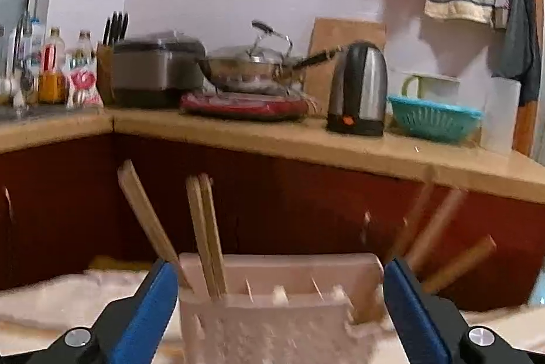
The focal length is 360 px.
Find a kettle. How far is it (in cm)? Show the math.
Position in the image: (357, 89)
Endpoints: (331, 85), (387, 91)
Size in the image = sqrt((387 - 331)^2 + (91 - 85)^2) = 56 px
Physical size: about 13.7 cm
Distance = focal length * physical size / size in the image = 360 * 13.7 / 56 = 88.1 cm
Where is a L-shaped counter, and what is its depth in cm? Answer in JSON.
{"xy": [340, 142], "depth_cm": 74.9}
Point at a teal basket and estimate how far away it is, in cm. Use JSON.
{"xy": [434, 115], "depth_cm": 87.7}
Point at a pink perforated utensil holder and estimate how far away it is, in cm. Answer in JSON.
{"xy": [276, 341], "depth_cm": 27.1}
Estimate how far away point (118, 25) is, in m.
1.13
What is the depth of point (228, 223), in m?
0.82
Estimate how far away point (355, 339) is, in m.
0.29
